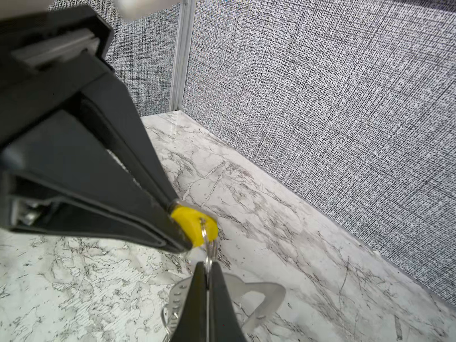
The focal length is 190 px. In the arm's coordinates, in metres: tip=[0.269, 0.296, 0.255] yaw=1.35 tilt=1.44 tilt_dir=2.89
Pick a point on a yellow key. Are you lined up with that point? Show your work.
Yellow key: at (195, 225)
Spot straight below the gripper: below the image
Offset right in the image ≈ -0.010 m
Offset up in the image ≈ 0.008 m
Image right, in the arm's axes = (cos(yaw), sin(yaw)) = (cos(1.35), sin(1.35)) = (0.219, 0.976)
Image up, in the arm's axes = (-sin(yaw), cos(yaw)) = (-0.976, 0.219)
Move = offset right × image right + offset up × image up = -0.010 × (0.219, 0.976) + 0.008 × (-0.976, 0.219) = (-0.010, -0.008) m
Goal = tip + move = (0.269, 0.296) + (-0.010, -0.008) = (0.259, 0.288) m
Length of the move = √((-0.010)² + (-0.008)²) = 0.013 m
Lined up (within 0.02 m)? 0.013 < 0.02, so yes
